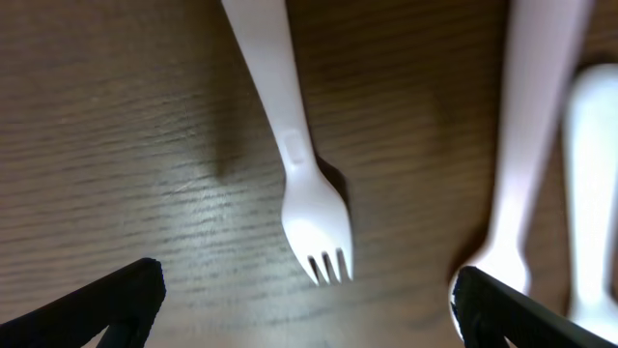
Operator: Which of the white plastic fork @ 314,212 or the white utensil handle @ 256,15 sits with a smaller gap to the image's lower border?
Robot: The white plastic fork.
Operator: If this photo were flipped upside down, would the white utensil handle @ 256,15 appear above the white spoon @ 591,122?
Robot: No.
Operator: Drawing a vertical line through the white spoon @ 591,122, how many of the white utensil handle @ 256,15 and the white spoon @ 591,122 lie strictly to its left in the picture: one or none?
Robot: One.
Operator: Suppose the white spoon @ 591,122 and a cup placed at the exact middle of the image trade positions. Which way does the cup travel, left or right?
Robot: Right.
